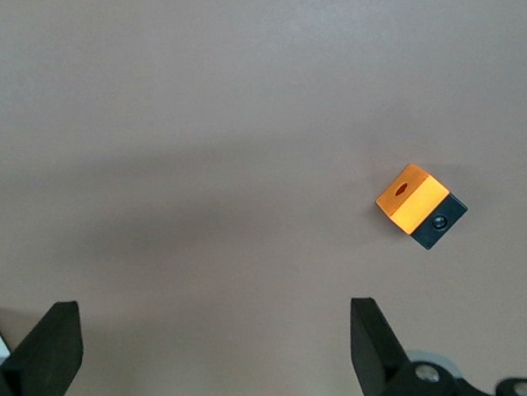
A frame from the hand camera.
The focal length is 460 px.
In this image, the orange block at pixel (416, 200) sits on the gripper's right.
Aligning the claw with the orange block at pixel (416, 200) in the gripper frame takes 8.6 inches to the right and 2.3 inches down.
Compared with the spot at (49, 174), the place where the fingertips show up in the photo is lower.
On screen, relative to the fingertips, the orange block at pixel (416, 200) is higher.
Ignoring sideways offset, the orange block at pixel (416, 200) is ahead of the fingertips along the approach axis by 15.1 inches.
